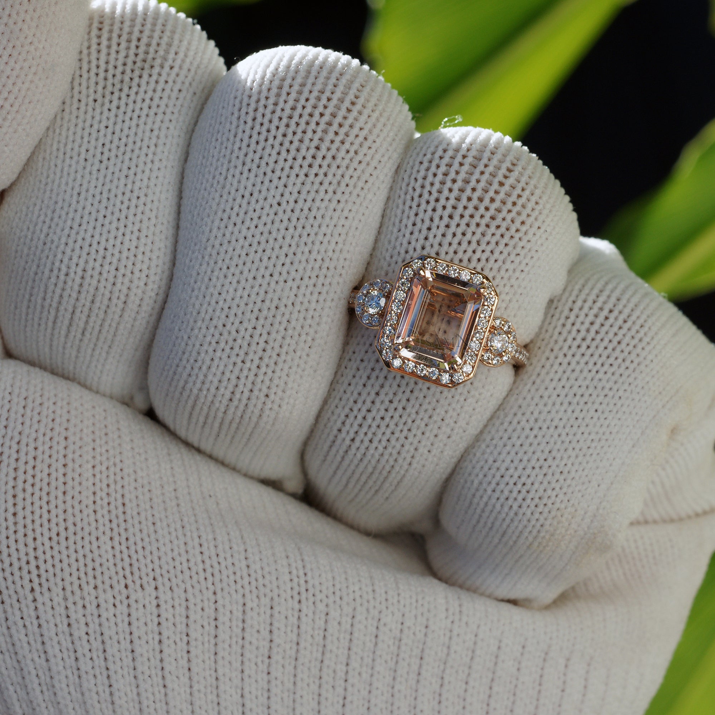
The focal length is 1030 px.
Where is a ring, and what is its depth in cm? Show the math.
Location: (437, 321)
Edge pixels: (351, 293), (527, 353)
Span in the image = √((527 − 351)² + (353 − 293)²) = 186 px
True span ≈ 1.9 cm
Distance = focal length × true span ÷ span in the image = 1030 × 1.9 ÷ 186 = 10.5 cm
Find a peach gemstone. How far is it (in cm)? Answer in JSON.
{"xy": [437, 320], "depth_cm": 10.7}
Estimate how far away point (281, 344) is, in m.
0.107
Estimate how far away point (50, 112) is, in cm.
10.8
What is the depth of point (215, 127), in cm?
10.9
